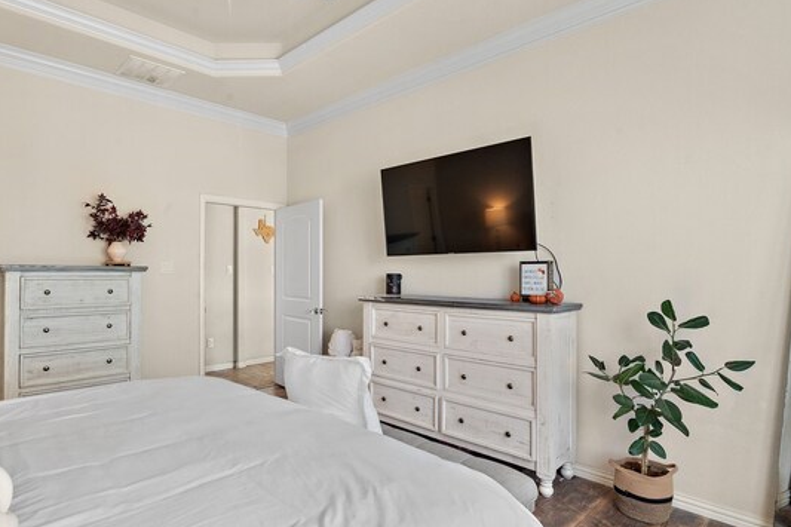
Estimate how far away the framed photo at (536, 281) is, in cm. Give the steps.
Endpoints: (536, 260), (536, 295)
Physical span ≈ 21.9 cm
Span in the image = 295 - 260 = 35 px
Focal length ≈ 460 px
Depth = focal length × physical span / span in the image = 460 × 21.9 / 35 = 287.8 cm
